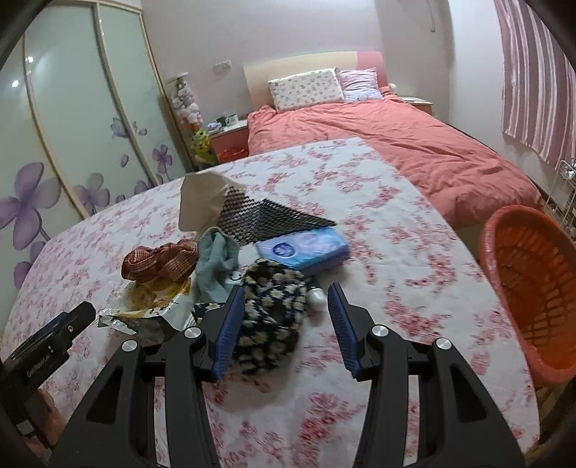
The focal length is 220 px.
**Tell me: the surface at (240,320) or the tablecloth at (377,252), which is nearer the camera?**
The surface at (240,320)

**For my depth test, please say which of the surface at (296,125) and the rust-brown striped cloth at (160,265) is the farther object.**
The surface at (296,125)

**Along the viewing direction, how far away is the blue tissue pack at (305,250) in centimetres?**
Approximately 18.3 cm

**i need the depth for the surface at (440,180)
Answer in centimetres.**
Approximately 65.0 cm

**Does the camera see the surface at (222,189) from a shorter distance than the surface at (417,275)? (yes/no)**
No

